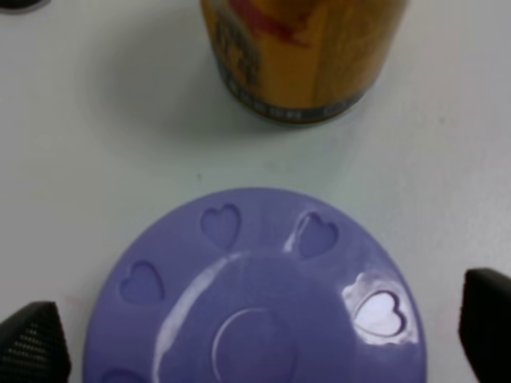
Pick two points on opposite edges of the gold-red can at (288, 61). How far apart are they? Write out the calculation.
True size ≈ 5.7 cm
Edge pixels: (217, 61), (384, 61)
Apparent size = 384 - 217 = 167 px
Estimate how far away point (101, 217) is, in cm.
17.2
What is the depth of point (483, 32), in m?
0.19
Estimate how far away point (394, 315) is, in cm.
10.8
